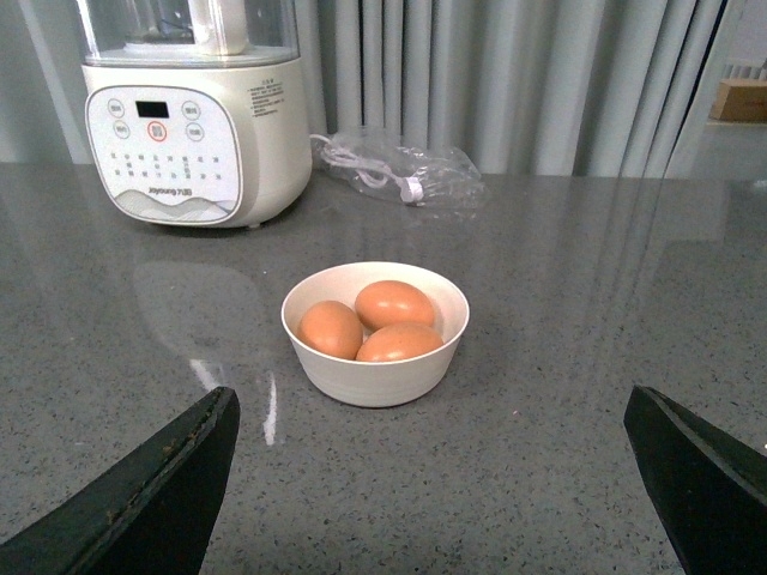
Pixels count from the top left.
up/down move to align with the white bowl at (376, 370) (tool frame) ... 9.5 centimetres down
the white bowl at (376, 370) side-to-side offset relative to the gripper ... 1.2 centimetres left
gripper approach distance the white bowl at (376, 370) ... 12.5 centimetres
